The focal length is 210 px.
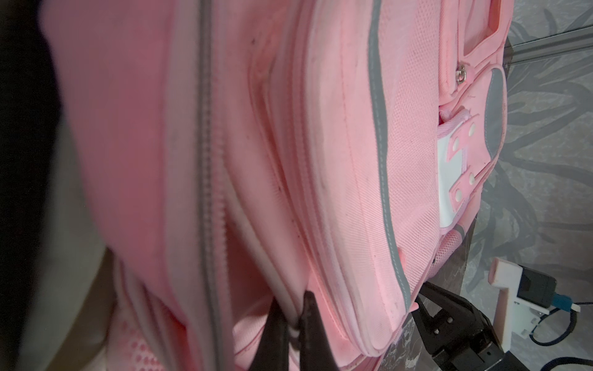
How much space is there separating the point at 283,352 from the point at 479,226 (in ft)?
2.345

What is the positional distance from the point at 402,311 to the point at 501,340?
0.177 m

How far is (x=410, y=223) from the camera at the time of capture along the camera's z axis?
15.4cm

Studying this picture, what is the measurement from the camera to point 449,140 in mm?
187

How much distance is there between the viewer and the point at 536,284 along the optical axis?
0.715 feet

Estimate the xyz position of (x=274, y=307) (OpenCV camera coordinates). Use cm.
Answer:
(-0.8, 4.4, 8.0)

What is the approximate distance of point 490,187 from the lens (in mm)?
550

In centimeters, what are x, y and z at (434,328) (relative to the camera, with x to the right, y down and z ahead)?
(17.4, 16.7, 25.8)

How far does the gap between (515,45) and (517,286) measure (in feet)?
1.889

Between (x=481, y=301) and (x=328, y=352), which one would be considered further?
(x=481, y=301)

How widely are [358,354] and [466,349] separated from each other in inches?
7.68

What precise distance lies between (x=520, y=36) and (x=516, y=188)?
12.96 inches

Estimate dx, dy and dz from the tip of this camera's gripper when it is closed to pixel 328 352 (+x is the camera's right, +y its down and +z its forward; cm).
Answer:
(1.0, -0.3, -3.2)

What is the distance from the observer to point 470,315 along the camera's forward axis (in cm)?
24.3

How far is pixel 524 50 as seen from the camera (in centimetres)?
49.2

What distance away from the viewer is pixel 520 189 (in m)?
0.506

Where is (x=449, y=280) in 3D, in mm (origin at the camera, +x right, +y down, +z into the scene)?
(340, 197, 456)

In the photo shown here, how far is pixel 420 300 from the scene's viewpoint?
0.283 m

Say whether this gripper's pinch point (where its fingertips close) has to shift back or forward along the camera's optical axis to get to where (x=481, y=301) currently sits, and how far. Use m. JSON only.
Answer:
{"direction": "forward", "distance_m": 0.457}

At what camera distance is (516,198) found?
512 millimetres
